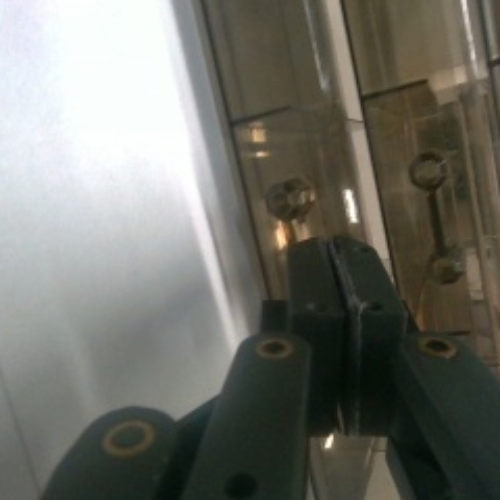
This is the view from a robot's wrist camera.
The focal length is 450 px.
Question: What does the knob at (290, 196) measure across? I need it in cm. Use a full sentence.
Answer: The physical width of the knob at (290, 196) comes out to 1.1 centimetres.

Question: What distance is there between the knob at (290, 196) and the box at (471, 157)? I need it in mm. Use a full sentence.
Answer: The segment joining the knob at (290, 196) and the box at (471, 157) has a length of 50 millimetres.

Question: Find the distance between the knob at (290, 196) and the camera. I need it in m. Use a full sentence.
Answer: In this image, the depth of the knob at (290, 196) is roughly 0.103 metres.

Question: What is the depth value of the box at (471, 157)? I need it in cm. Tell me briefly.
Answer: The box at (471, 157) is at a depth of 11.7 centimetres.

